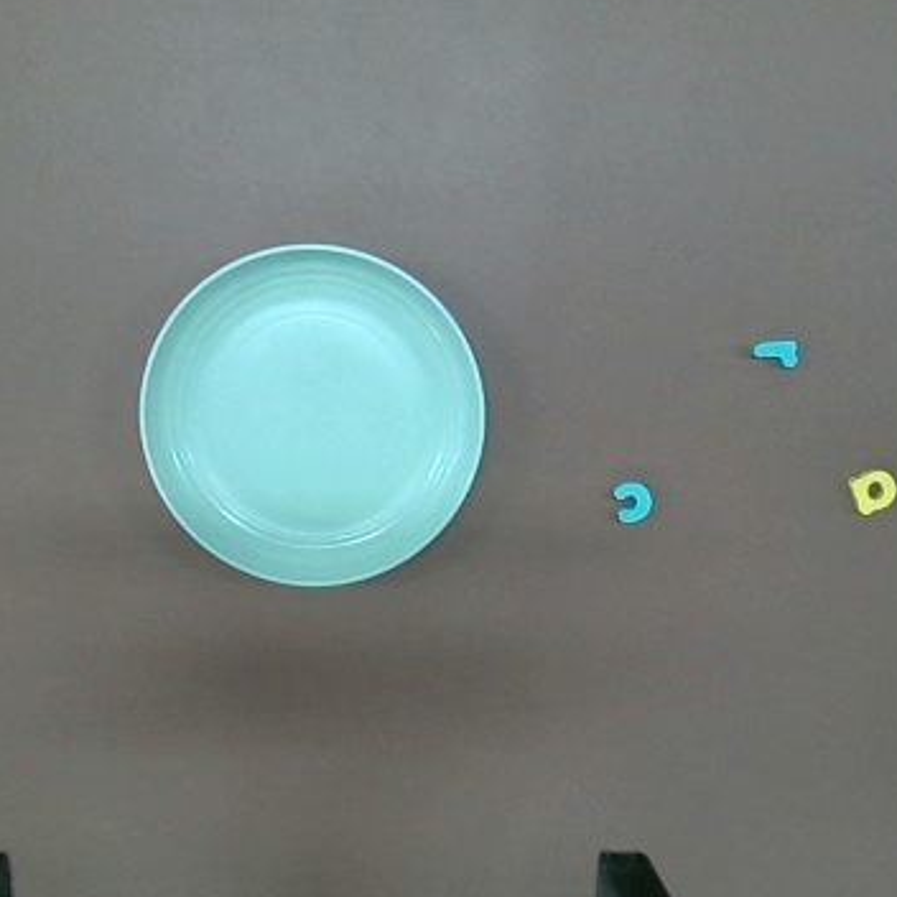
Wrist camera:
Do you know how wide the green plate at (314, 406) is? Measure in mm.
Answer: About 196 mm
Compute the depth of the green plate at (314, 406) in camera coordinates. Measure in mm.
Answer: About 585 mm
